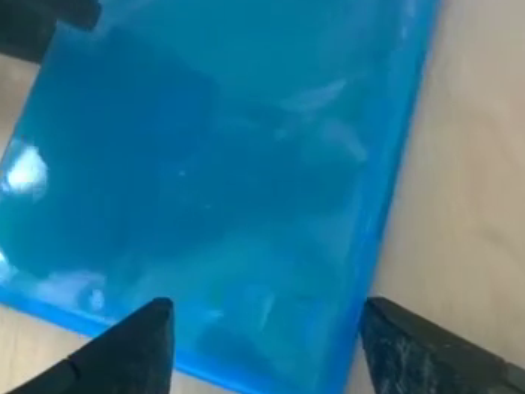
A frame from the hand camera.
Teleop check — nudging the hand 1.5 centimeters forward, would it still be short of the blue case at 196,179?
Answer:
yes
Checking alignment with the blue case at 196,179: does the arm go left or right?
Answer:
left
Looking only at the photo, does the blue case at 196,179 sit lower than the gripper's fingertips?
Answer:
no
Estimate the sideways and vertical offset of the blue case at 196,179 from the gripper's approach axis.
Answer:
1.7 centimeters to the left, 2.5 centimeters up
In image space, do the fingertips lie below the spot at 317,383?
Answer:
no
